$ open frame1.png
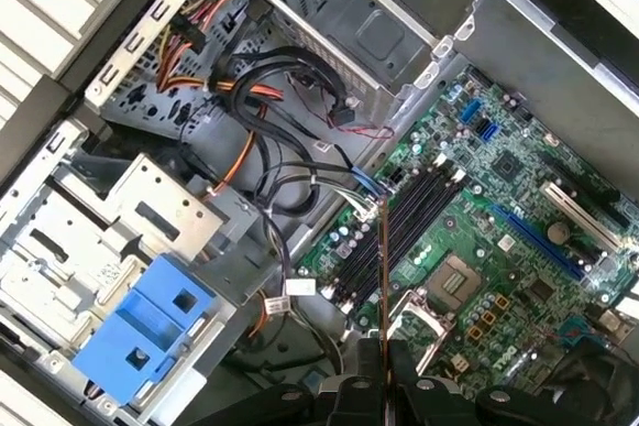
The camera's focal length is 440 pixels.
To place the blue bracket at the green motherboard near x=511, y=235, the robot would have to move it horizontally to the right in the image.
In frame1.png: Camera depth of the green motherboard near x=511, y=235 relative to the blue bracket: farther.
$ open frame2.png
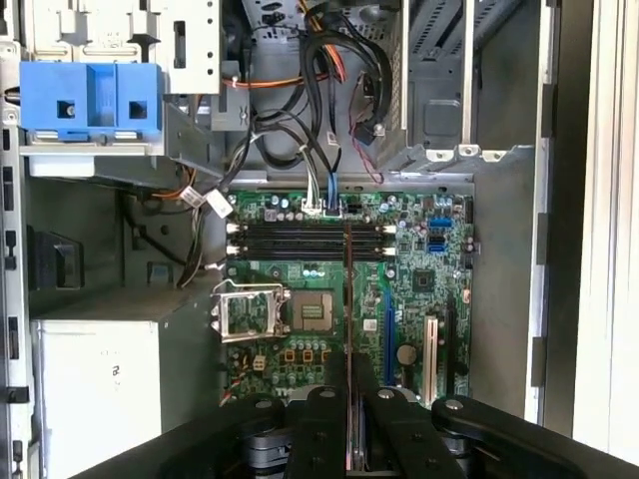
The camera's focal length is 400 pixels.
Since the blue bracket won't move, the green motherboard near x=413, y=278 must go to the left in the image to meet it.
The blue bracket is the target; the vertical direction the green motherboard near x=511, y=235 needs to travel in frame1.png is down.
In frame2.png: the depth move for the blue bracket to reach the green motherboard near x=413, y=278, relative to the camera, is farther
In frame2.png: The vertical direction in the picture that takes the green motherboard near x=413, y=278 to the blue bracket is up.
